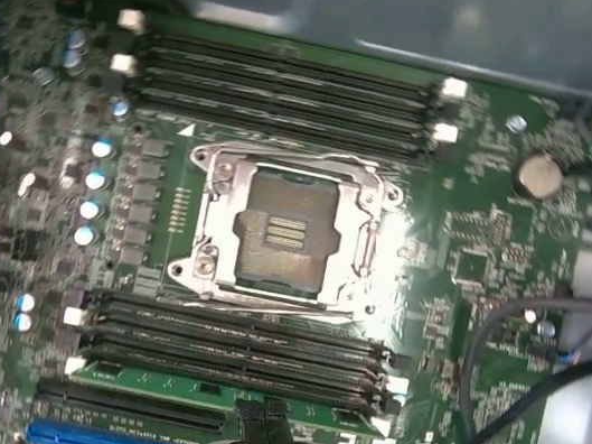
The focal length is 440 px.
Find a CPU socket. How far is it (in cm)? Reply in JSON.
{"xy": [290, 220], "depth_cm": 21.0}
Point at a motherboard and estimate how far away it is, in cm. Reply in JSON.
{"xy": [221, 214], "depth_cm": 20.4}
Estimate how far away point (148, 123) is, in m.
0.211
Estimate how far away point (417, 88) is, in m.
0.208
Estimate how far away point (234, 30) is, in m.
0.210
